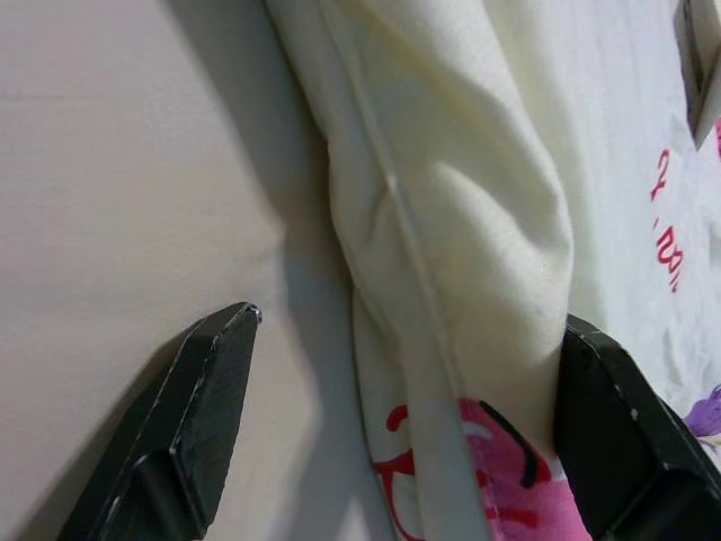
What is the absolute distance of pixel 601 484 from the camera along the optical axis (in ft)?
0.246

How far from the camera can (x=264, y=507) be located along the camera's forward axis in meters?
0.112

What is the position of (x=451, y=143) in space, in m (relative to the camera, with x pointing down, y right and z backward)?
(-0.024, 0.016, -0.087)

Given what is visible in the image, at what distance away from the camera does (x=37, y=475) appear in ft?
0.241

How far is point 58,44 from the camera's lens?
0.082 metres

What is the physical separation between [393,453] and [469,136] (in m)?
0.085

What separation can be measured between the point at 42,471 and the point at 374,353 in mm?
74

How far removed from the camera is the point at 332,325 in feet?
0.419

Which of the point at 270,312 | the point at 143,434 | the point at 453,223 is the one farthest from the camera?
the point at 270,312

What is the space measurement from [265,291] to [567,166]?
0.077m

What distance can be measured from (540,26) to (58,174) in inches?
3.94

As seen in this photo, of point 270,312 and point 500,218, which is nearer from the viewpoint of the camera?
point 500,218

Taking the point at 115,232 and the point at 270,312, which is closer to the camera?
the point at 115,232

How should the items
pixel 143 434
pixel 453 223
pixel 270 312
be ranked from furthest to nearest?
1. pixel 270 312
2. pixel 453 223
3. pixel 143 434

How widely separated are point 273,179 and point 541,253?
0.064m

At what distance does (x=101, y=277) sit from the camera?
0.274 ft

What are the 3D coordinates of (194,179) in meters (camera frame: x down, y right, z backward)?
(-0.020, -0.037, -0.099)

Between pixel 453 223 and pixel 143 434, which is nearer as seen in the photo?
pixel 143 434

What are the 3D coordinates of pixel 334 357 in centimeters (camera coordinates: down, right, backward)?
(2.4, -0.9, -12.8)

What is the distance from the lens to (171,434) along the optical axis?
68mm

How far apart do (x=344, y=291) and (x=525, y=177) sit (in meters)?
0.061

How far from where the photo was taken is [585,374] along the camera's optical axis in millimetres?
82

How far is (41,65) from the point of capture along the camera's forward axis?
80mm
